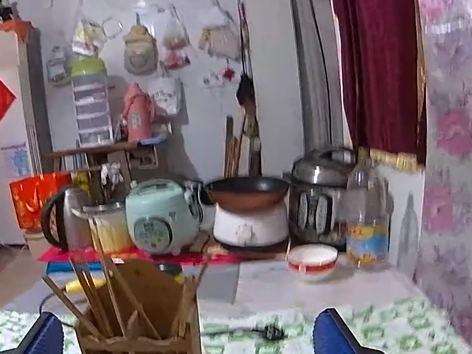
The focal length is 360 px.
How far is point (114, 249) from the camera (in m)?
1.150
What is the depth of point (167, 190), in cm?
105.2
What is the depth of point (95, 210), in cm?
111.7
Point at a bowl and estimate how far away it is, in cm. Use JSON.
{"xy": [314, 262], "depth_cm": 75.7}
